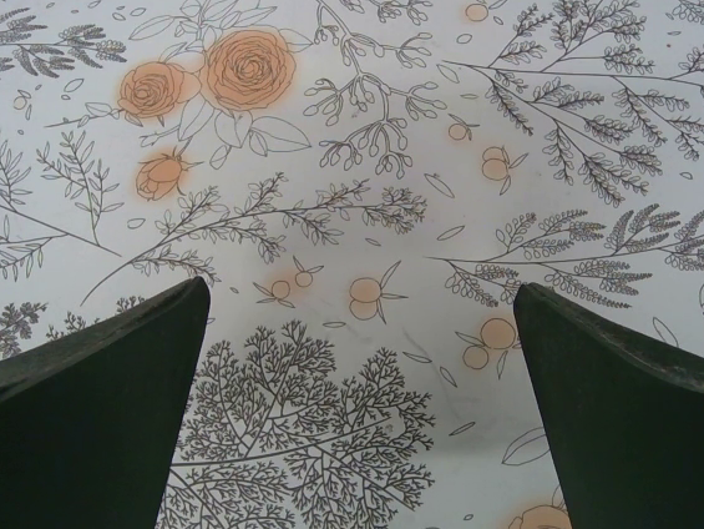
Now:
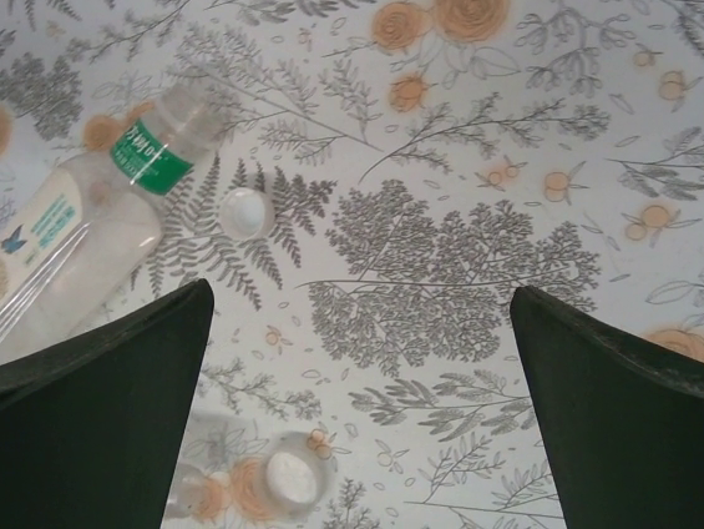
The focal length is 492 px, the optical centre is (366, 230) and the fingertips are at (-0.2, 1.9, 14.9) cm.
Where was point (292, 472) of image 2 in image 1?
out of view
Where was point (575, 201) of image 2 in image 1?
[391, 318]
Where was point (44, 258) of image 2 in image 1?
out of view
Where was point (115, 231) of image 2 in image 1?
out of view
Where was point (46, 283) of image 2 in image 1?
out of view
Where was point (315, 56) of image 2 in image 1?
[36, 126]
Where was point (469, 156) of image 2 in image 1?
[244, 259]
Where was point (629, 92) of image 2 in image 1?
[447, 172]
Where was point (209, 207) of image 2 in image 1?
out of view
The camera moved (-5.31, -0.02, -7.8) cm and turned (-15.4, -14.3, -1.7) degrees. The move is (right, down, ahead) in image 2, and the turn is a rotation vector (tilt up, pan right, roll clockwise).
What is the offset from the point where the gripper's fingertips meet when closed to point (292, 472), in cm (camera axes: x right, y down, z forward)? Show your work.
Match in image 1: out of view, so can't triangulate
Depth ≈ 28.9 cm
Right of the camera ≈ -4.4 cm
Down from the camera ≈ 14.4 cm
Offset = (right, down, depth) − fingertips = (-4.4, 14.4, 28.9) − (-0.2, 1.9, 14.9) = (-4.2, 12.5, 14.0) cm
Would the fingertips close on that exact spot? no
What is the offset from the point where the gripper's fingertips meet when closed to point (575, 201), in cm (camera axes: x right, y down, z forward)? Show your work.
Match in image 1: (391, 318)
Lens distortion: small
Corrected for the turn = (391, 318) rotated by (15.4, 14.3, 1.7) degrees = (517, 188)
Shift in x = 517 − 575 = -58 px
Pixels from centre = 517 − 366 = 151 px
Depth = (focal length × move right − pixels from centre × move ahead) / shift = (492 × (-5.31) − 151 × (-7.8)) / (-58) = (-2612.52 − (-1177.8)) / (-58) = -1434.72 / (-58) = 24.7 cm
Right of the camera = (x − centre x) × depth / focal length = (575 − 366) × 24.7 / 492 = 10.5 cm
Down from the camera = (y − centre y) × depth / focal length = (201 − 230) × 24.7 / 492 = -1.5 cm
Offset = (right, down, depth) − fingertips = (10.5, -1.5, 24.7) − (-0.2, 1.9, 14.9) = (10.7, -3.4, 9.8) cm
Would the fingertips close on that exact spot? no
